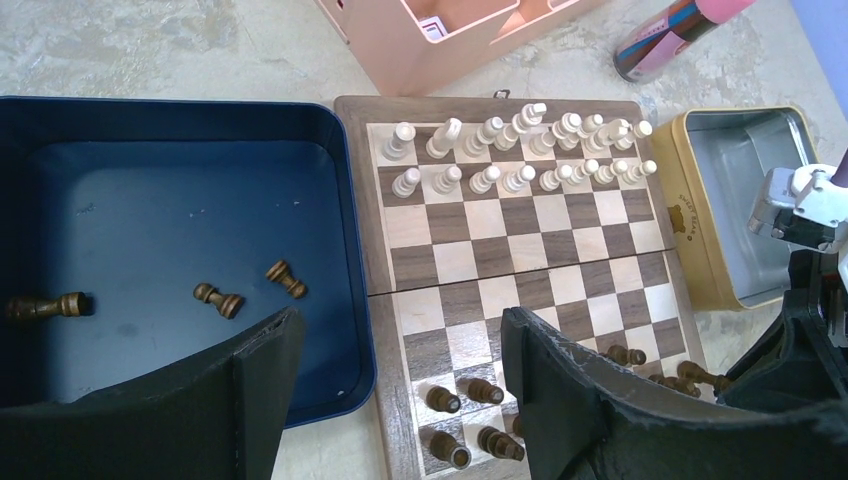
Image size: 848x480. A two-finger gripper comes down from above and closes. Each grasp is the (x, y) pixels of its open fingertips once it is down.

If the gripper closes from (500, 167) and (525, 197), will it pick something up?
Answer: Yes

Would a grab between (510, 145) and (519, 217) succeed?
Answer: No

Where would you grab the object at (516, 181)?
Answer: [[499, 167], [529, 195]]

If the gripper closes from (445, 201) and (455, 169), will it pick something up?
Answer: Yes

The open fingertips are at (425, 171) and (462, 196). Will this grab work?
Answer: Yes

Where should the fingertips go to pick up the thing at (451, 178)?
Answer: [[432, 168], [454, 197]]

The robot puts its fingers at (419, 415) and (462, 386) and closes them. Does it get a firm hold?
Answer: Yes

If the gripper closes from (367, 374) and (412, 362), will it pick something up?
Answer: No

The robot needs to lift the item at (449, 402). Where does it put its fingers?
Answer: [[431, 428], [449, 373]]

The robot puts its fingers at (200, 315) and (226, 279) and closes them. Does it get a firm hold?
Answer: Yes

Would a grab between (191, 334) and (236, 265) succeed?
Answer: Yes

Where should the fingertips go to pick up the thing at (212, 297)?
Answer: [[195, 325], [236, 271]]

